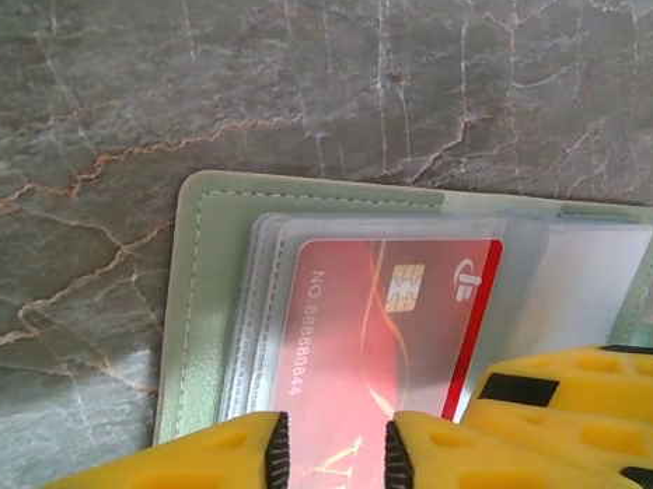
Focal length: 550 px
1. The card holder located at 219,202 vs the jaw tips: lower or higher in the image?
higher
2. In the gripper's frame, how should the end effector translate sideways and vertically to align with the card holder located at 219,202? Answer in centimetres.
left by 2.1 centimetres, up by 3.3 centimetres
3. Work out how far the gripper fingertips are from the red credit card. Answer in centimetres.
3.0 centimetres
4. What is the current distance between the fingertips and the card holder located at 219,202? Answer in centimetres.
4.6 centimetres
